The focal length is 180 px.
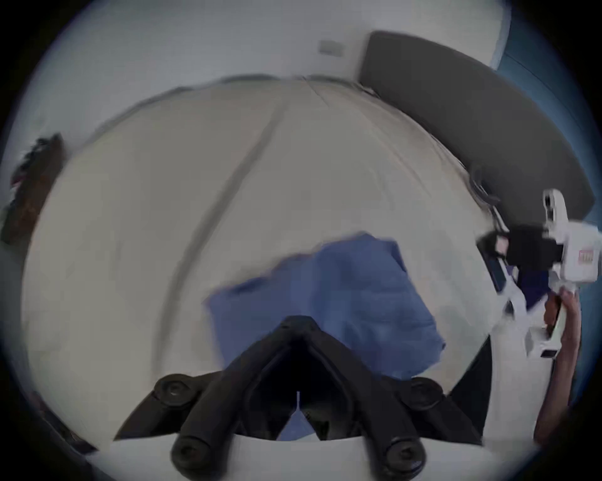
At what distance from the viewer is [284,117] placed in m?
0.370

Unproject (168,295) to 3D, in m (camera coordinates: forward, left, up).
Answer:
(0.162, 0.153, -0.062)

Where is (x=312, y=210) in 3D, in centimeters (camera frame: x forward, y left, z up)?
(25.2, -1.6, 4.4)

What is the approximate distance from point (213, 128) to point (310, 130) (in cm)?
21.8

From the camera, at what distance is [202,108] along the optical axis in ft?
1.186

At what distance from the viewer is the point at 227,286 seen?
181 mm

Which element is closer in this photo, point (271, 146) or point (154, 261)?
point (154, 261)

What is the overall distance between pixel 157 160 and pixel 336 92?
0.694m

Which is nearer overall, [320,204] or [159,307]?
[159,307]

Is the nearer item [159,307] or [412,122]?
[159,307]

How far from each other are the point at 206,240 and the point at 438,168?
0.617m

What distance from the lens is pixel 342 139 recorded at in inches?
14.30

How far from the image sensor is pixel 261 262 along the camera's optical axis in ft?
0.660

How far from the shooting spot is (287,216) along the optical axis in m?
0.238

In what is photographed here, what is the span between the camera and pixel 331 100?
1.625ft

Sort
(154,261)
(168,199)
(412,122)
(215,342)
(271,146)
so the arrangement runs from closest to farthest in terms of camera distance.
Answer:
(215,342) < (154,261) < (168,199) < (271,146) < (412,122)

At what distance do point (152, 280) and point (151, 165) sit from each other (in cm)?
23.3

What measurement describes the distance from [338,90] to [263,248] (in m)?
0.784

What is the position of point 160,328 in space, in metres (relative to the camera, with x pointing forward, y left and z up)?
(0.141, 0.156, -0.096)

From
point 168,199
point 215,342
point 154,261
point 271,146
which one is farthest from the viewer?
point 271,146

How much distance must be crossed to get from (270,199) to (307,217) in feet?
0.193

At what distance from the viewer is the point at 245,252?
0.669ft

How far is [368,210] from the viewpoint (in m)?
0.272
